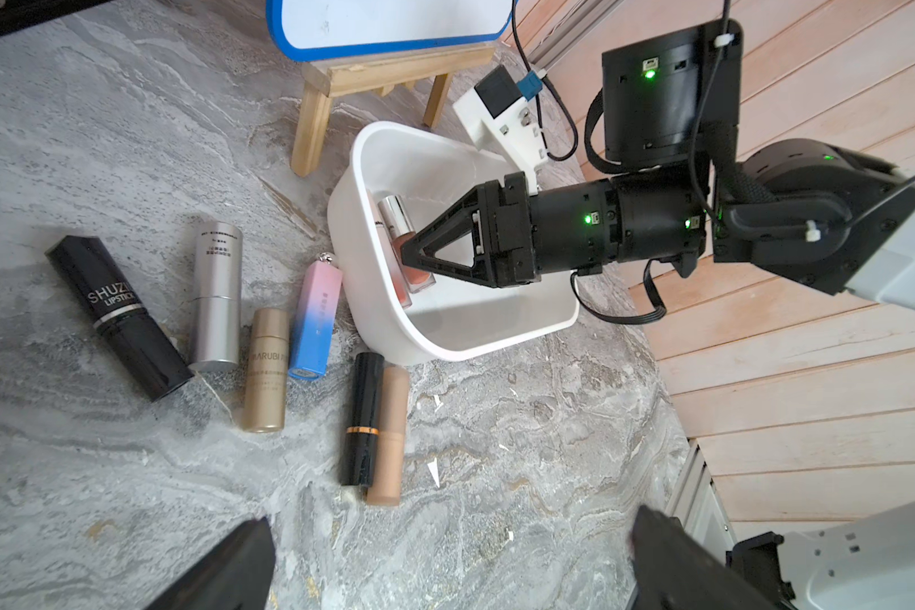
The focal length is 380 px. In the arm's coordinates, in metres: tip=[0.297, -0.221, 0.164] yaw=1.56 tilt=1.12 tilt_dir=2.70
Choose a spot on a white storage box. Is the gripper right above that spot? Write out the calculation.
White storage box: at (399, 330)
Going straight down, the gripper lands at: (257, 530)
Offset right in the image ≈ 0.038 m
Offset up in the image ≈ 0.096 m
Image right, in the arm's axes = (cos(yaw), sin(yaw)) = (cos(1.56), sin(1.56)) = (0.011, 1.000)
Image up, in the arm's axes = (-sin(yaw), cos(yaw)) = (-1.000, 0.011)
Move = offset right * image right + offset up * image up = 0.038 * (0.011, 1.000) + 0.096 * (-1.000, 0.011) = (-0.096, 0.039) m
New position = tip + move = (0.297, -0.221) + (-0.096, 0.039) = (0.201, -0.182) m
Distance to move = sqrt((-0.096)^2 + 0.039^2) = 0.104 m
Lined up (within 0.02 m)? 0.104 >= 0.02, so no
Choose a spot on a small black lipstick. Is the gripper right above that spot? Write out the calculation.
Small black lipstick: at (81, 259)
Going straight down, the gripper lands at: (257, 530)
Offset right in the image ≈ -0.103 m
Offset up in the image ≈ 0.097 m
Image right, in the arm's axes = (cos(yaw), sin(yaw)) = (cos(1.56), sin(1.56)) = (0.011, 1.000)
Image up, in the arm's axes = (-sin(yaw), cos(yaw)) = (-1.000, 0.011)
Move = offset right * image right + offset up * image up = -0.103 * (0.011, 1.000) + 0.097 * (-1.000, 0.011) = (-0.098, -0.102) m
New position = tip + move = (0.297, -0.221) + (-0.098, -0.102) = (0.199, -0.323) m
Distance to move = sqrt((-0.098)^2 + (-0.102)^2) = 0.141 m
Lined up (within 0.02 m)? 0.141 >= 0.02, so no
